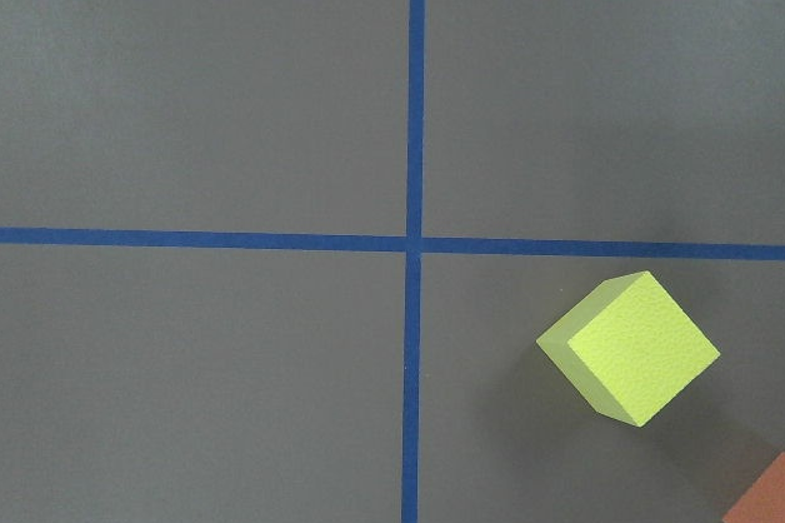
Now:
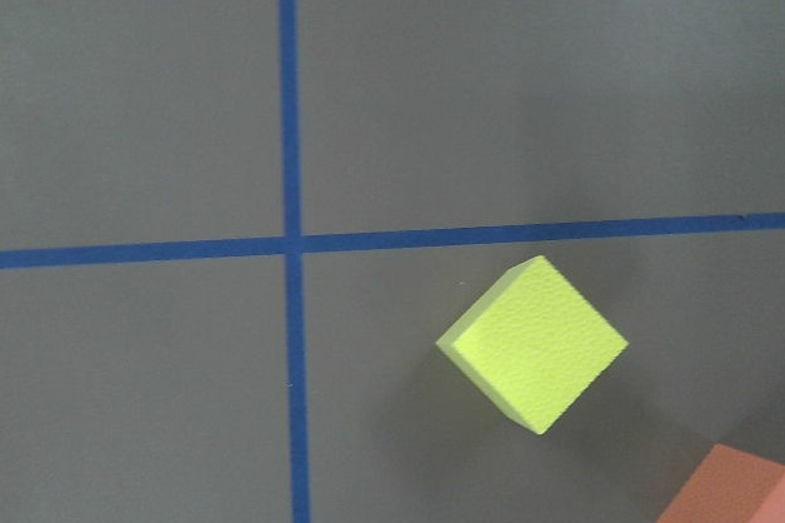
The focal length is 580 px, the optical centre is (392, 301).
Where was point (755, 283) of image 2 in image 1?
out of view
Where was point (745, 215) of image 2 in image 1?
out of view
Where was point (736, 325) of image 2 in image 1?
out of view
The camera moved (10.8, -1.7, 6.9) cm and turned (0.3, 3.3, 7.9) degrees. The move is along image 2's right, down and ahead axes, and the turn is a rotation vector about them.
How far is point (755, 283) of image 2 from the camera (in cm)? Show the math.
Same point in image 1: out of view, so can't triangulate
Depth ~ 33.0 cm
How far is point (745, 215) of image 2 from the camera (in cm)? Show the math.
Same point in image 1: out of view, so can't triangulate
Depth ~ 33.2 cm
